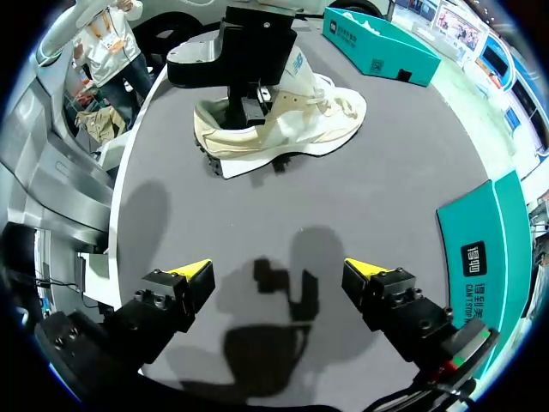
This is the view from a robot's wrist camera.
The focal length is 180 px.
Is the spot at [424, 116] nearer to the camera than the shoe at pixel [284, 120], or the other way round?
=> shoe at pixel [284, 120]
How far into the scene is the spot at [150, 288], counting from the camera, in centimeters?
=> 5.7
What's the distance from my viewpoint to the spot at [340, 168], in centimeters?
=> 27.7
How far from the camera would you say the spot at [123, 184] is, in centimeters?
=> 28.9
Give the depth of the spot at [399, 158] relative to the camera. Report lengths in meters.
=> 0.282
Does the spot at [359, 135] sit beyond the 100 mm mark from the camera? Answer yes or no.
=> Yes.
